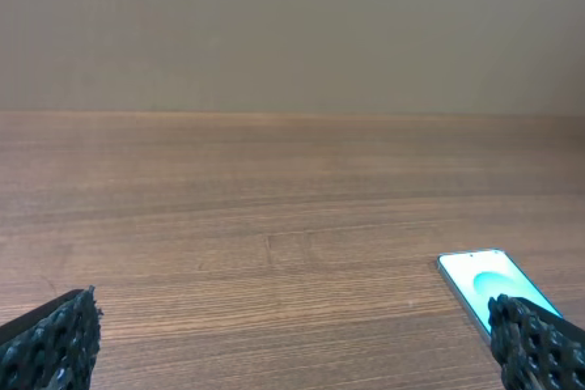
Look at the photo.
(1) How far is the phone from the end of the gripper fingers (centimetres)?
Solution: ~31.0 cm
